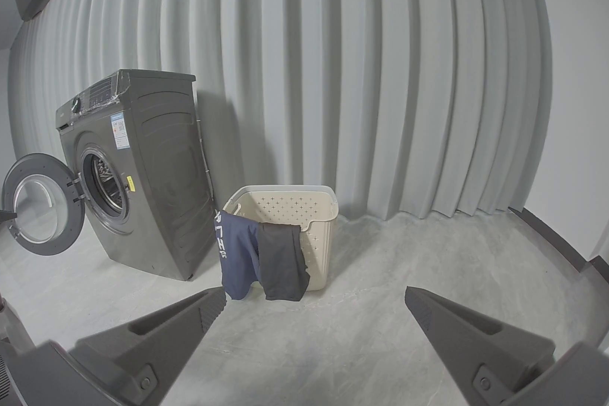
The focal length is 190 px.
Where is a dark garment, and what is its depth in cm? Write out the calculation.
Location: (284, 274)
Edges: (259, 263), (304, 260)
Size in the image = √((304 − 259)² + (263 − 260)²) = 45 px
Real size ≈ 13.8 cm
Depth = focal length × real size / size in the image = 190 × 13.8 / 45 = 58.3 cm
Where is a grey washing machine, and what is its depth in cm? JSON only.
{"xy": [160, 195], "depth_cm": 58.2}
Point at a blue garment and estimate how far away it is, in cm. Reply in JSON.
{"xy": [237, 232], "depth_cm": 54.4}
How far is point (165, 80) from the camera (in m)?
0.543
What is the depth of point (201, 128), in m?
0.911
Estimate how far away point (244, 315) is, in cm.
61.1
